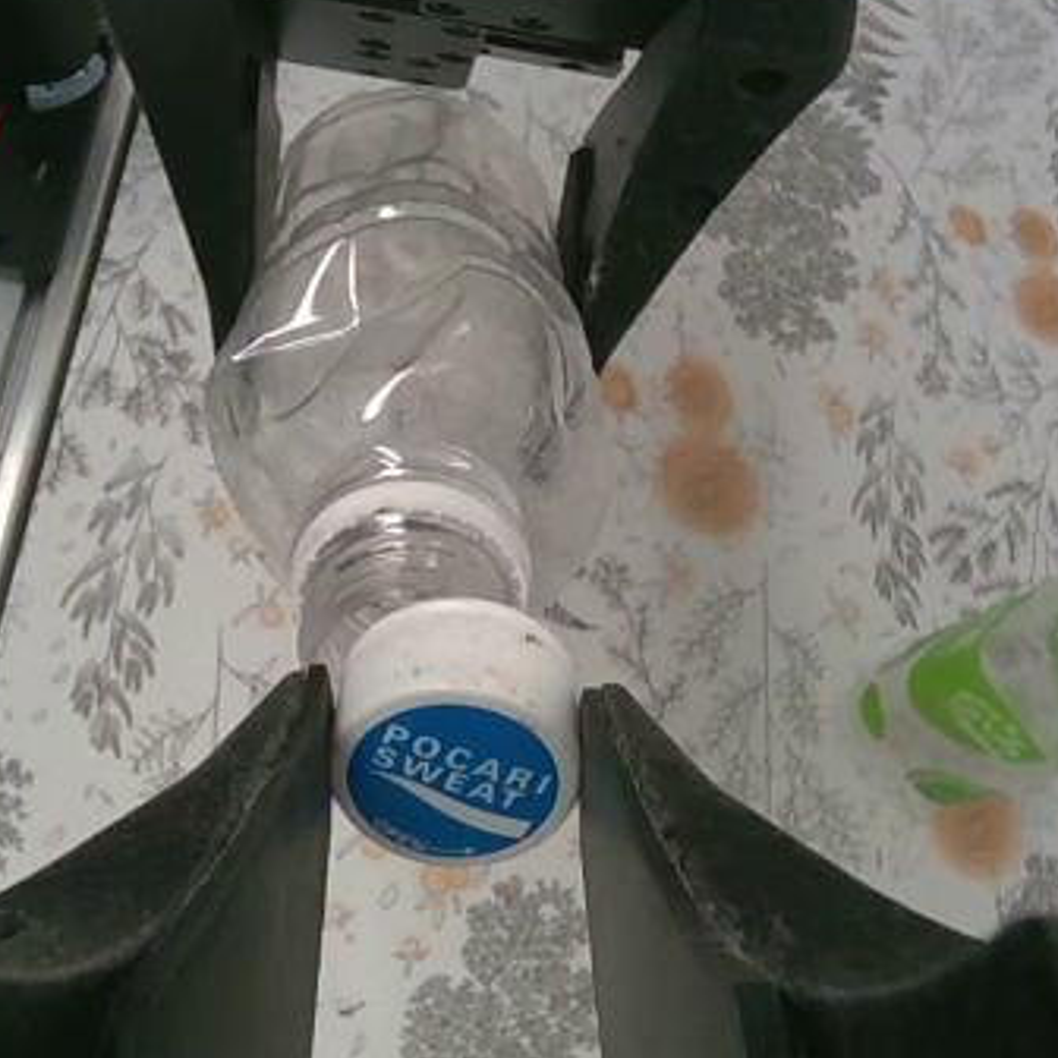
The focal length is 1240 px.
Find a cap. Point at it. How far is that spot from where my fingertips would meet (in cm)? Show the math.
Where the fingertips would meet: pixel (457, 712), depth ≈ 14.9 cm
Cap: pixel (455, 728), depth ≈ 13.6 cm
Ahead = object depth - fingertip depth = 13.6 - 14.9 = -1.3 cm
Right of the fingertips ≈ 0.0 cm
Down from the fingertips ≈ 0.0 cm
Total distance = √(ahead² + right² + down²) = √((-1.3)² + 0.0² + 0.0²) = 1.3 cm
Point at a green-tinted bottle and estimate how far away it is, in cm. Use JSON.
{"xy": [1050, 681], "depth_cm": 38.7}
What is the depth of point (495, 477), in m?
0.173
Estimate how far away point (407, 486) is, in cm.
16.2
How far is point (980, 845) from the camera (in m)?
0.492
